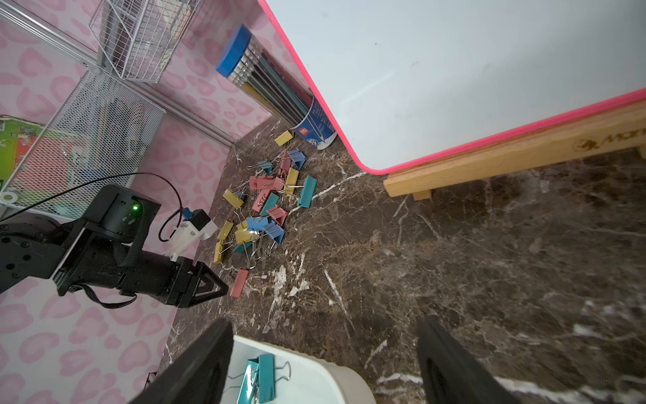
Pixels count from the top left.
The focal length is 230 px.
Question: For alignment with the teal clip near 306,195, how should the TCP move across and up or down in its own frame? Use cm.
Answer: left 2.8 cm, down 7.9 cm

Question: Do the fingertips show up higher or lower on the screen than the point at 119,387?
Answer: higher

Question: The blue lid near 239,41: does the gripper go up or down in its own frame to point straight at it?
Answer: up

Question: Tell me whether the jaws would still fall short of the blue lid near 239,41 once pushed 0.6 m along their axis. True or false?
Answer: false

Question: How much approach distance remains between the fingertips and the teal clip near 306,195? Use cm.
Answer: 29.8 cm

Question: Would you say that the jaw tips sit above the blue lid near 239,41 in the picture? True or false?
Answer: false

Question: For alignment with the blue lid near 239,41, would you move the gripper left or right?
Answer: left

